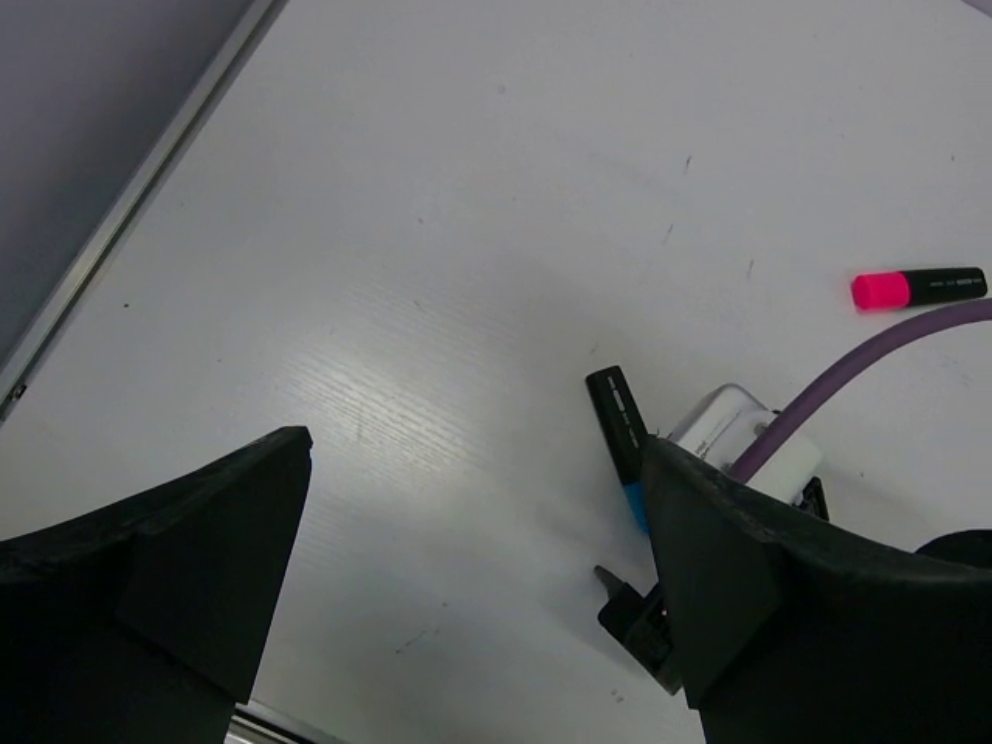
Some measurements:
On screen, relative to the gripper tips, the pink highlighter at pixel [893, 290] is higher.
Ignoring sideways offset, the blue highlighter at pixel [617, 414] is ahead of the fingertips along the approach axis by 14.2 cm.
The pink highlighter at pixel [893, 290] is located 40.3 cm from the end effector's fingertips.
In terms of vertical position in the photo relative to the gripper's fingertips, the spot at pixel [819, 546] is further down.
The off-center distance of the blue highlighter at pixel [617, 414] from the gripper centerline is 8.1 cm right.
